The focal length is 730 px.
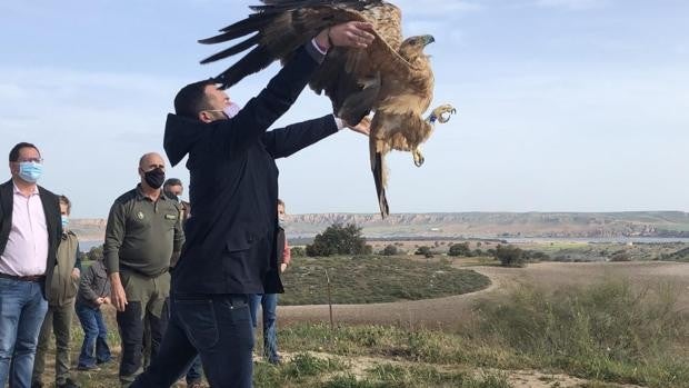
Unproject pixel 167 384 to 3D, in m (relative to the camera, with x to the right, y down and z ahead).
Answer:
(-0.82, 0.88, 3.39)

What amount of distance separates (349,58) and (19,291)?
3.15 metres

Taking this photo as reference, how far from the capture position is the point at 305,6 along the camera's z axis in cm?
333

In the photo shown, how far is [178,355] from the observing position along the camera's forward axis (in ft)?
11.0

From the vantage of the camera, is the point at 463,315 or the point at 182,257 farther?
the point at 463,315

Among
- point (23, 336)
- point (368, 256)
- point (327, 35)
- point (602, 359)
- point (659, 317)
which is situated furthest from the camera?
point (368, 256)

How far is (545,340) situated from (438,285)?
12.0 meters

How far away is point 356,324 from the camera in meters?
16.4

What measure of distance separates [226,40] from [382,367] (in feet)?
14.1

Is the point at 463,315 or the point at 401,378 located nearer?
the point at 401,378

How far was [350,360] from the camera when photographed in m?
7.46

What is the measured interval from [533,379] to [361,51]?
4.43m

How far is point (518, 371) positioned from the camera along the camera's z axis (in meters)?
7.23

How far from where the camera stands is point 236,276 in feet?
10.1

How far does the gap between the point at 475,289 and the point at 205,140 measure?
19.8m

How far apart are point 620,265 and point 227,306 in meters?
27.3

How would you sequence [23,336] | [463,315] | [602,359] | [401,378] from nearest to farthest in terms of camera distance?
[23,336] → [401,378] → [602,359] → [463,315]

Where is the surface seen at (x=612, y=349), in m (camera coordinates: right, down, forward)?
(3.86, 2.24, 10.48)

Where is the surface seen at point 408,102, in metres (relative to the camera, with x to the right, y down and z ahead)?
(0.32, -0.46, 3.69)

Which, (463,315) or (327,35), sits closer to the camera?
(327,35)

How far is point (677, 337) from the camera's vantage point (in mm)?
11930

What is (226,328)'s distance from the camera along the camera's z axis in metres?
3.08

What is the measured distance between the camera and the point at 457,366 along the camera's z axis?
7.40m
